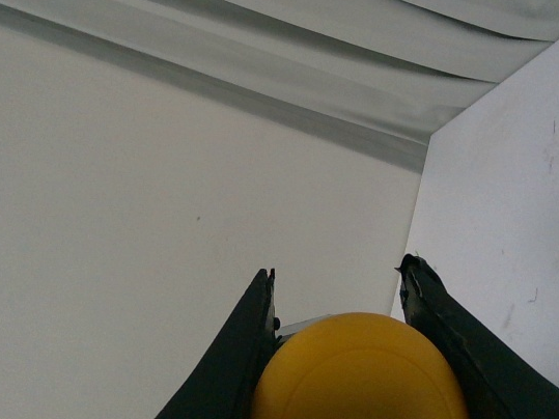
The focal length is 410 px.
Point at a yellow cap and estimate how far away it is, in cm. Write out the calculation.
Position in the image: (356, 369)
Opposite edges: (266, 369), (450, 369)
Size in the image = 450 - 266 = 184 px
Physical size ≈ 3.3 cm
Distance = focal length * physical size / size in the image = 410 * 3.3 / 184 = 7.4 cm
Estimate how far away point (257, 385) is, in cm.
7.2
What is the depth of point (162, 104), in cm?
84.7
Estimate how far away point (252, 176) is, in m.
0.842
